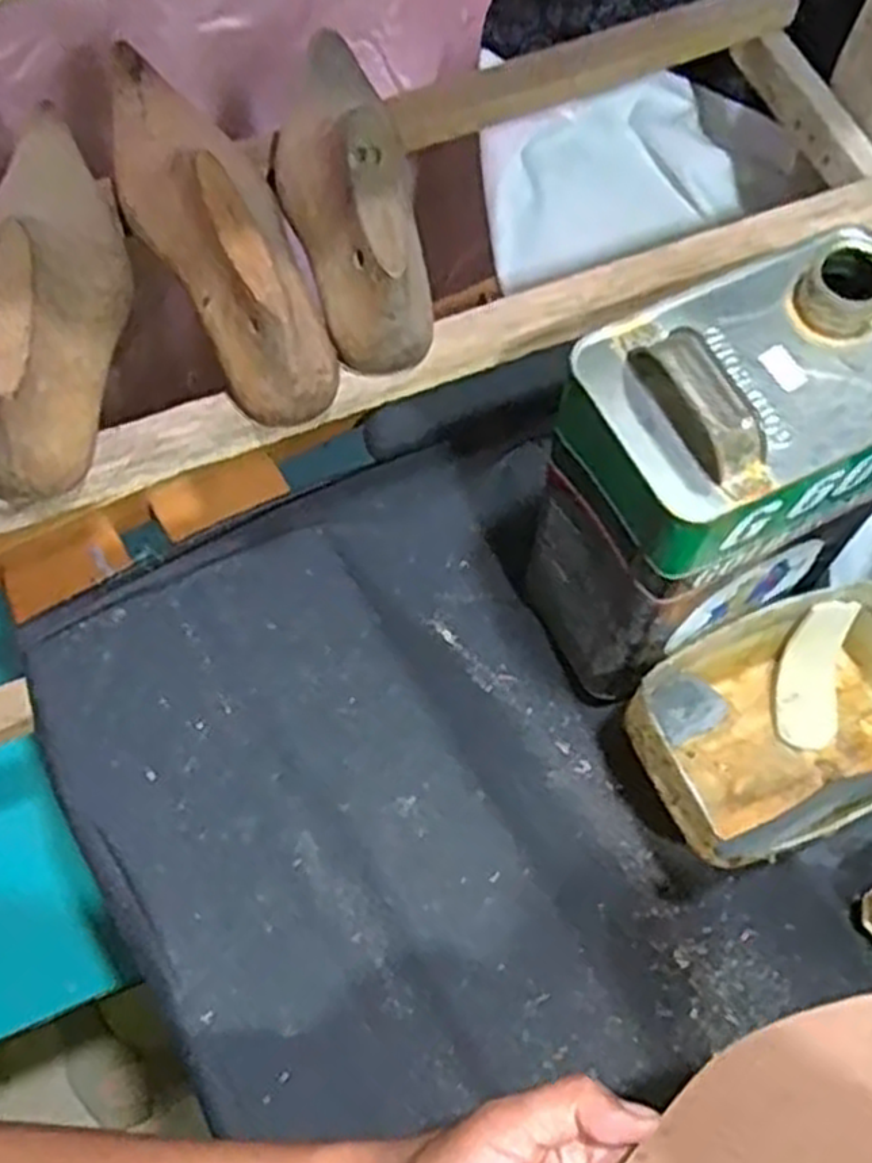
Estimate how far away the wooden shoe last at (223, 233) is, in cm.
51.0
